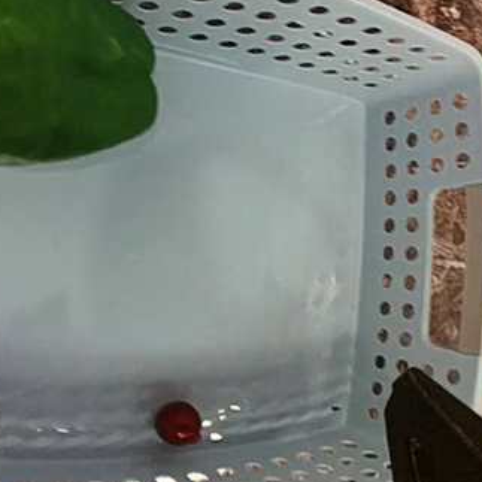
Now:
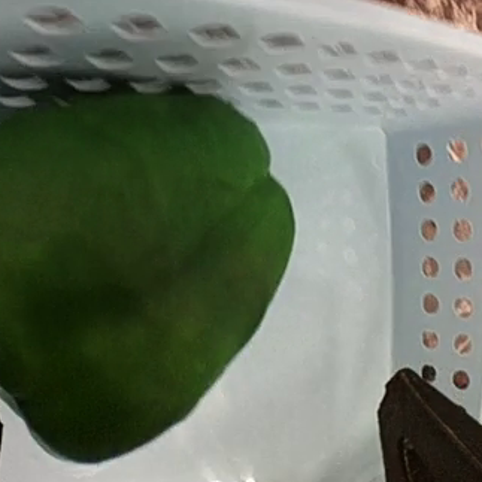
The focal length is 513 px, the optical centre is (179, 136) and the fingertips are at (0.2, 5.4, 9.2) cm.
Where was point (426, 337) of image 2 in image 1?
[385, 252]
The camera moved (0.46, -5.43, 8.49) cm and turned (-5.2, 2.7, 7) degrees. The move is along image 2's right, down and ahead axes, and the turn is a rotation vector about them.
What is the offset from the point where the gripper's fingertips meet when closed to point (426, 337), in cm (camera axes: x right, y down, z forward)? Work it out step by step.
Same point in image 1: (385, 252)
Lens distortion: too large to triangulate
Depth ≈ 17.8 cm
Right of the camera ≈ 9.9 cm
Down from the camera ≈ 8.1 cm
Offset = (right, down, depth) - fingertips = (9.9, 8.1, 17.8) - (0.2, 5.4, 9.2) = (9.7, 2.7, 8.6) cm
Between the fingers? no
